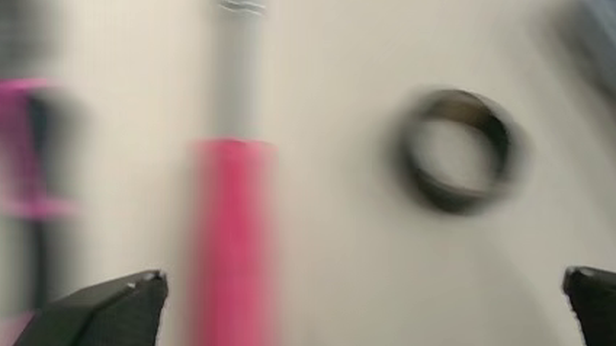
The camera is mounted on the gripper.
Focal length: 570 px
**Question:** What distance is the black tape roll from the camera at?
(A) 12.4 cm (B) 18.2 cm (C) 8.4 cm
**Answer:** (B) 18.2 cm

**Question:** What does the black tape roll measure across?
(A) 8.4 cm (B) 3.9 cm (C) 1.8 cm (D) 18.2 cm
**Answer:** (B) 3.9 cm

